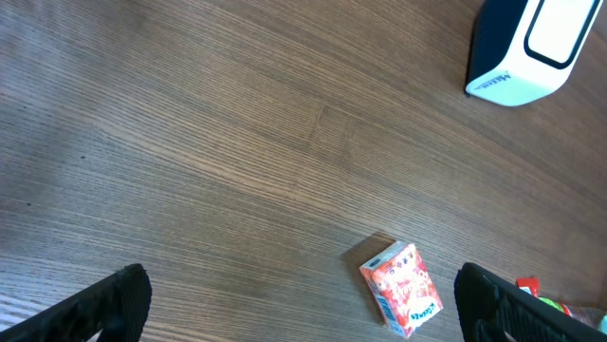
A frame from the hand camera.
1. Quick sanity check: is the red packet at <395, 272> closer than 4.7 in to the end effector tips? (yes/no)
No
